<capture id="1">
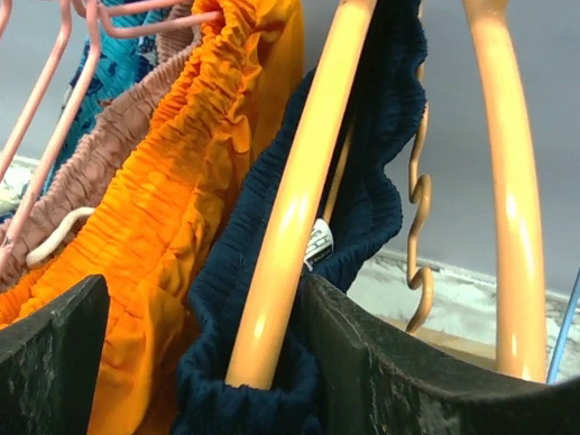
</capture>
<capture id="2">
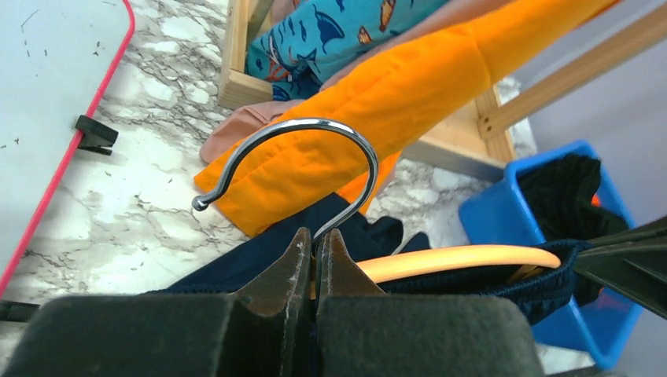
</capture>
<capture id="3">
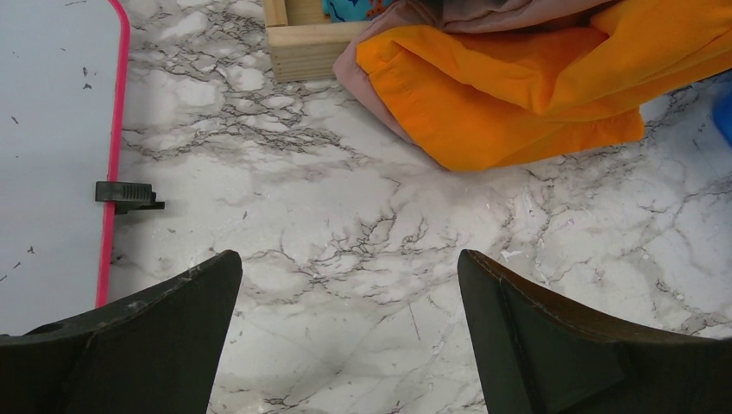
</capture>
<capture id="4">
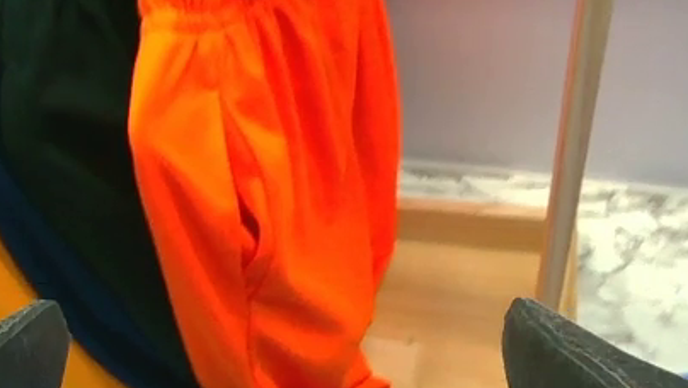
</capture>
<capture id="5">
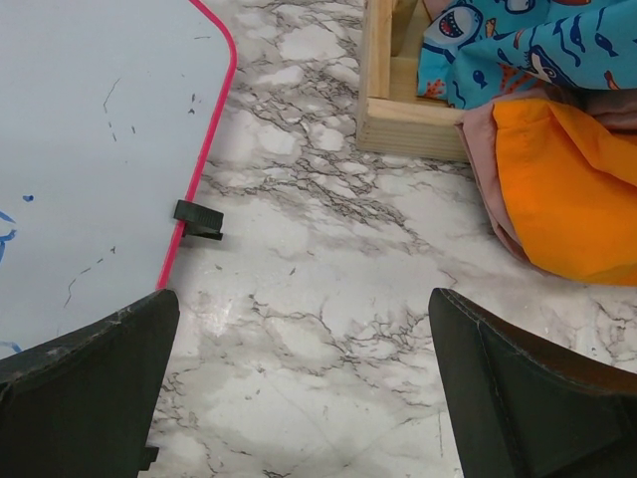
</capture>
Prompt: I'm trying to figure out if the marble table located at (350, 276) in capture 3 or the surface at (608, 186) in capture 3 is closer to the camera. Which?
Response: marble table located at (350, 276) in capture 3

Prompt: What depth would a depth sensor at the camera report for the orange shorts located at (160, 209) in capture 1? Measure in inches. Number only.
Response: 9.4

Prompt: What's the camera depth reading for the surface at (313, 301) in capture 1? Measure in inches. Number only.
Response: 5.2

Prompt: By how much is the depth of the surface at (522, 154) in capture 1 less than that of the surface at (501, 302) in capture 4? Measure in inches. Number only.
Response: 21.5

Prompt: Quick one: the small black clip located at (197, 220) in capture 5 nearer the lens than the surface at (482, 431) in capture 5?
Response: No.

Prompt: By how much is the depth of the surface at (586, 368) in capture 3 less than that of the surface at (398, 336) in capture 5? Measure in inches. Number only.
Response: 10.0

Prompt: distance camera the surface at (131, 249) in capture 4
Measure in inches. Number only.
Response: 15.0

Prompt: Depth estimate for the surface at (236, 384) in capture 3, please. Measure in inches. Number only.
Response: 10.7

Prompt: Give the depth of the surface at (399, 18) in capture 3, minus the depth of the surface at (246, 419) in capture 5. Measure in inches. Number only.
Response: -1.5

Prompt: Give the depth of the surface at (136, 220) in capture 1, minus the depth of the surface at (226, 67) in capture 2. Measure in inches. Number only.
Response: -6.7

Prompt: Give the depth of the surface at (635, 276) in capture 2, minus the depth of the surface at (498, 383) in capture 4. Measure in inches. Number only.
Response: -14.6

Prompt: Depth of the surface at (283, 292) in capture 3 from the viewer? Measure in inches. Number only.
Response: 11.3

